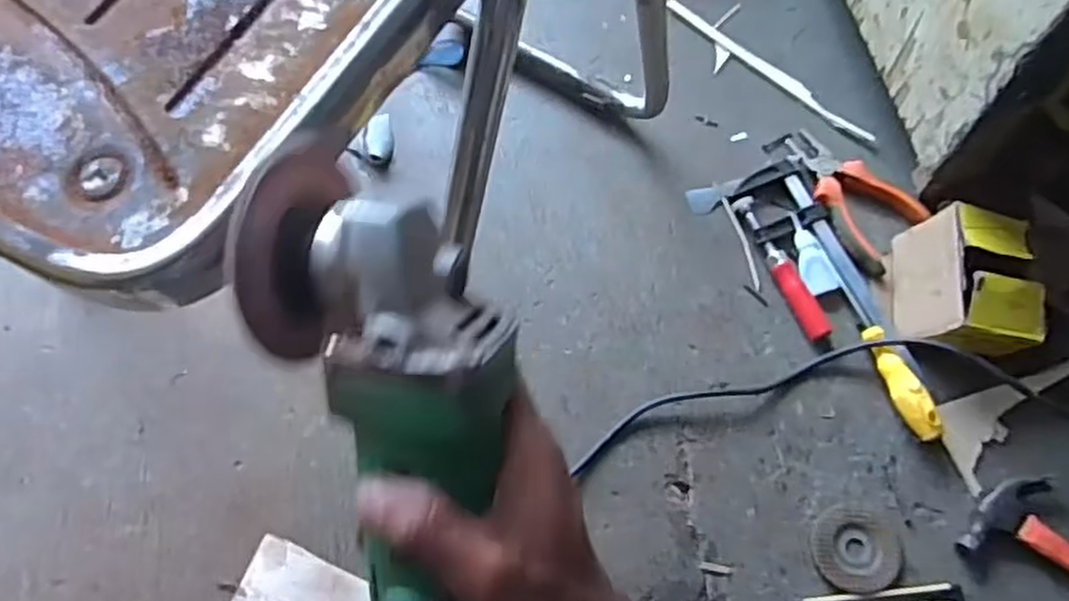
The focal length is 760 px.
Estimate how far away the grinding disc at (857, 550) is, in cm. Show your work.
Opposite edges: (810, 550), (904, 550)
True size across the line of sight: about 8.0 cm
Size in the image = 904 - 810 = 94 px
Distance = focal length * true size / size in the image = 760 * 8.0 / 94 = 64.7 cm
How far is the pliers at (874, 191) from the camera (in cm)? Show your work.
Opposite edges: (794, 133), (912, 226)
True size across the line of sight: about 14.4 cm
Size in the image = sqrt((912 - 794)^2 + (226 - 133)^2) = 150 px
Distance = focal length * true size / size in the image = 760 * 14.4 / 150 = 73.0 cm
